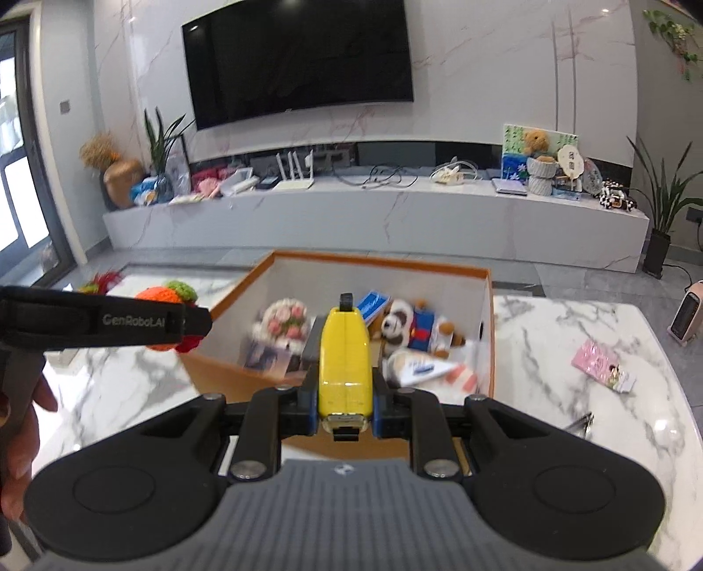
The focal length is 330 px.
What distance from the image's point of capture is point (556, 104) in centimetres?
110.8

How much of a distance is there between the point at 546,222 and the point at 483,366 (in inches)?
49.47

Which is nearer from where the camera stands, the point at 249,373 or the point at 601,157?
the point at 249,373

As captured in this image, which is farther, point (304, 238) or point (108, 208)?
point (108, 208)

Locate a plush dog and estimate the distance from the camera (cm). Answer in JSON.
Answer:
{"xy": [398, 327], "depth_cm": 38.8}

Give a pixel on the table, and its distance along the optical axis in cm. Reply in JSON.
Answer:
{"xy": [571, 325], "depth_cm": 42.3}

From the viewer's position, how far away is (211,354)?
346 millimetres

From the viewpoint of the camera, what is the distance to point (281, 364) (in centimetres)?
33.8

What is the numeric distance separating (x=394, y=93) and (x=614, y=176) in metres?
1.193

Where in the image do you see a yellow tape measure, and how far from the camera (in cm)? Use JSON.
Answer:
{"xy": [345, 360], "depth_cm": 11.2}

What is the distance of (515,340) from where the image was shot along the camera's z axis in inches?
16.50

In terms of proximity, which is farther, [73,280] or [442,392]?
[73,280]

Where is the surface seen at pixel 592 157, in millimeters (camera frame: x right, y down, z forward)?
(1217, -685, 1179)

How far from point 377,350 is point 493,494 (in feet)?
1.000

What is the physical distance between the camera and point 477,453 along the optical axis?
7.2 cm

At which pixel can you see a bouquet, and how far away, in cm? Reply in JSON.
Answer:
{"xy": [286, 319], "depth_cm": 38.8}

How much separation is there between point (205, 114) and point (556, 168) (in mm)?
1794

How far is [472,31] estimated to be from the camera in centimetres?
103.8

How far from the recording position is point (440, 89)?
1.255m

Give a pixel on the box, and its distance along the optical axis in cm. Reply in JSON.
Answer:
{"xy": [490, 334], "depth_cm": 28.2}

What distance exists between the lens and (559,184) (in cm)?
121.3

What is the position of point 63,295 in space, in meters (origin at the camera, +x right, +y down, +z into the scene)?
(-0.094, 0.000, 0.079)
